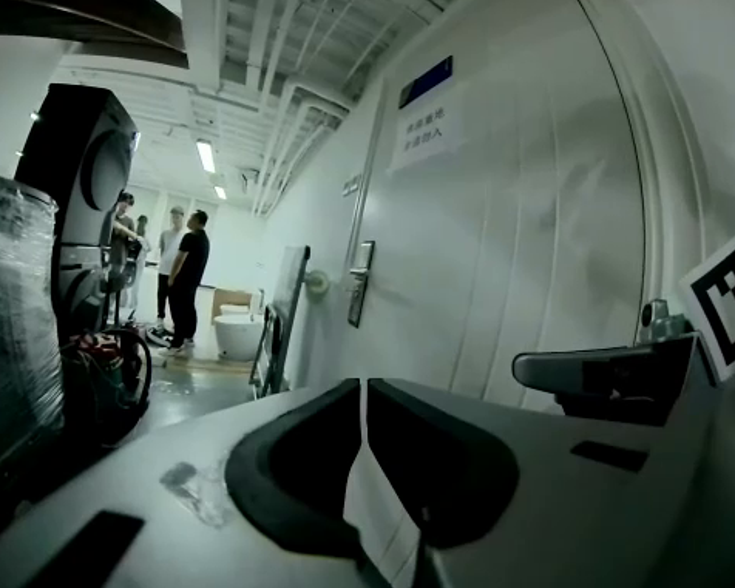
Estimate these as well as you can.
Out of the surface at (397, 221) and the surface at (403, 371), the one further from the camera is the surface at (397, 221).
Out of the surface at (187, 144) and the surface at (388, 331), closest to the camera is the surface at (388, 331).
Measured from the camera, the surface at (229, 306) is 121 inches away.
The scene depth at the surface at (338, 321) is 39 inches.
Seen from the camera, the surface at (547, 348) lies at a depth of 14 inches.
